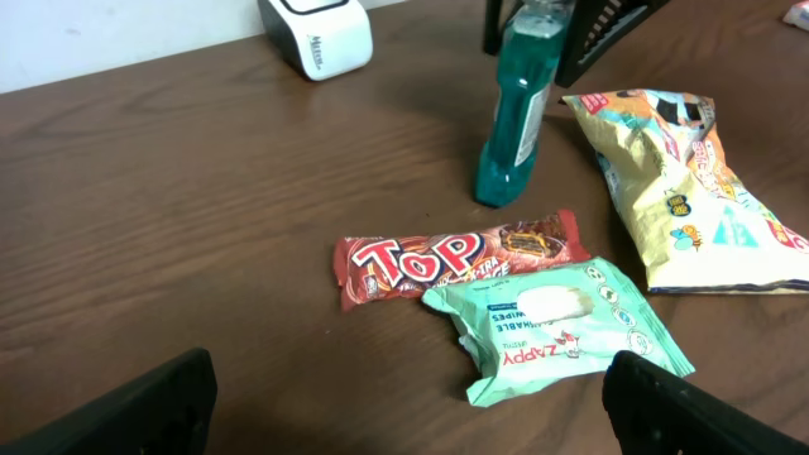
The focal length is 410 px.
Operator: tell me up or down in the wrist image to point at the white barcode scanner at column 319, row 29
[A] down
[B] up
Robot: [B]
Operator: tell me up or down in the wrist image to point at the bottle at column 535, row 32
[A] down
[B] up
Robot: [B]
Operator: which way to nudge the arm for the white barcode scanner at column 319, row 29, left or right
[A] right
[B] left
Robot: [B]
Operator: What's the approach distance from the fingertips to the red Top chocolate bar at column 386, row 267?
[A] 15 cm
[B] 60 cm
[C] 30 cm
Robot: [A]
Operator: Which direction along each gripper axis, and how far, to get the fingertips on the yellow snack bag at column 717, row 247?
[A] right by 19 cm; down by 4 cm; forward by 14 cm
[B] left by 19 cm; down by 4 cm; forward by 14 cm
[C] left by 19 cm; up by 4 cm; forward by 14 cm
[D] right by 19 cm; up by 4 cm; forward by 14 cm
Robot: [A]
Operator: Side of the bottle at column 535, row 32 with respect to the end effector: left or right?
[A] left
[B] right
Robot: [B]
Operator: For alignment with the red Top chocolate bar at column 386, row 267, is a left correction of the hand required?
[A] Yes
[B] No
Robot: [A]
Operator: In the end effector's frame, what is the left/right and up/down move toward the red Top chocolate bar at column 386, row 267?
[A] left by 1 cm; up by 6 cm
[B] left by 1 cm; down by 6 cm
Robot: [B]
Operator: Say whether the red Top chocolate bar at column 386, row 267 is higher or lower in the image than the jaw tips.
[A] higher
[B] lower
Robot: [A]
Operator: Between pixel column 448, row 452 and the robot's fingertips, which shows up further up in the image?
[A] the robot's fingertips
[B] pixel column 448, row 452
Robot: [A]
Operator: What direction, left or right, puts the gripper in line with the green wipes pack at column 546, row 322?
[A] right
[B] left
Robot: [A]
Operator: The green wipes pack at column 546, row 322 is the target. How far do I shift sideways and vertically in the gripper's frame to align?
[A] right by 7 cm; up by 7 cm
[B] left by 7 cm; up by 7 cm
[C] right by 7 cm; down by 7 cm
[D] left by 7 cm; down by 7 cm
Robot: [C]
